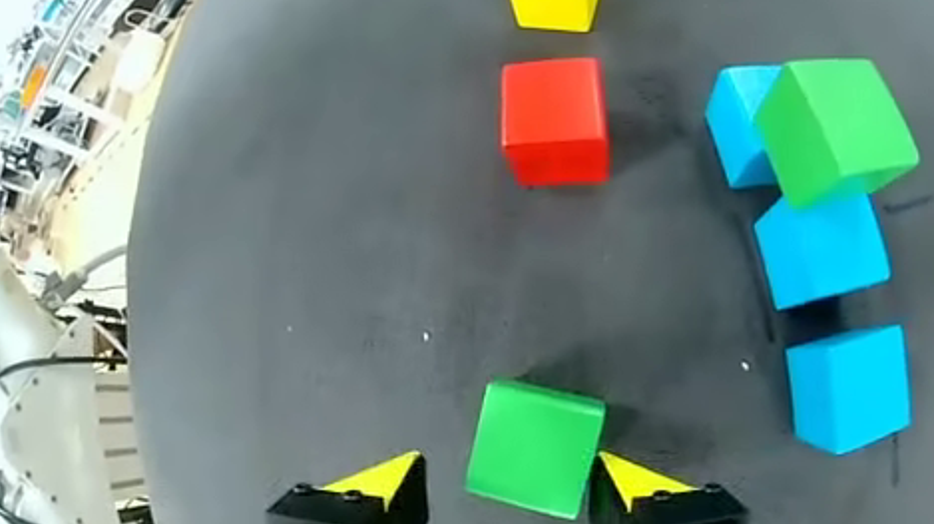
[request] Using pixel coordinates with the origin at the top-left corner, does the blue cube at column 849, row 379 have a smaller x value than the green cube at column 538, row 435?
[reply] no
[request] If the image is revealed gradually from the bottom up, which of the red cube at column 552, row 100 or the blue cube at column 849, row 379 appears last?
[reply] the red cube
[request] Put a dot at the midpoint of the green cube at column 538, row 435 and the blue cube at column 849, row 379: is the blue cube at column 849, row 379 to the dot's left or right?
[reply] right
